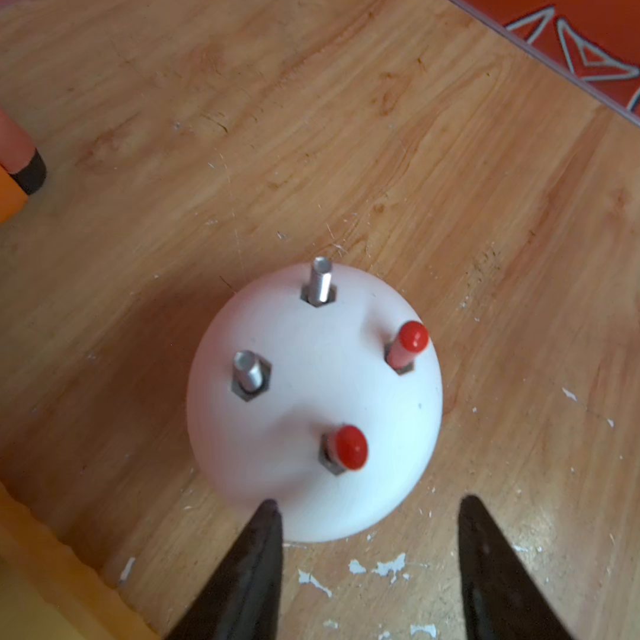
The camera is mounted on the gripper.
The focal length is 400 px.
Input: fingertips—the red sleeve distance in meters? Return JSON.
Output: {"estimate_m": 0.024}
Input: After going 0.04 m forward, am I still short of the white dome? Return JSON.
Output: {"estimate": true}
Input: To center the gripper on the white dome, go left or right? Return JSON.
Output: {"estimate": "left"}
